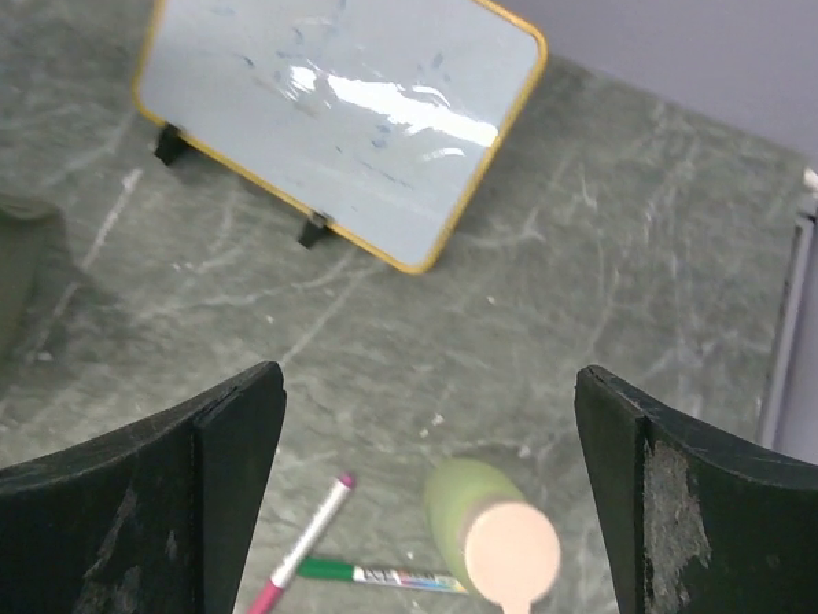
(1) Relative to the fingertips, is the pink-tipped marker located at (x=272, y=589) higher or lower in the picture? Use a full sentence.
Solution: In the picture, the pink-tipped marker located at (x=272, y=589) appears lower than the fingertips.
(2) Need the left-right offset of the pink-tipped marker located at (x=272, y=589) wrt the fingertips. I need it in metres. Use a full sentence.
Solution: The arm's lateral step to align the jaws with the pink-tipped marker located at (x=272, y=589) is 0.128 metres left.
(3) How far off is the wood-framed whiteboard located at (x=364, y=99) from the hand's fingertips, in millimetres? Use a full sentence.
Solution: From the end effector fingertips to the wood-framed whiteboard located at (x=364, y=99) it is 336 millimetres.
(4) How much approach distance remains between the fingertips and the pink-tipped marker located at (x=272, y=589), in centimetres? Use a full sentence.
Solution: The forward distance from the fingertips along the approach axis to the pink-tipped marker located at (x=272, y=589) is 0.9 centimetres.
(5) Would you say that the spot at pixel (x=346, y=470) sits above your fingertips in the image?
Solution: No.
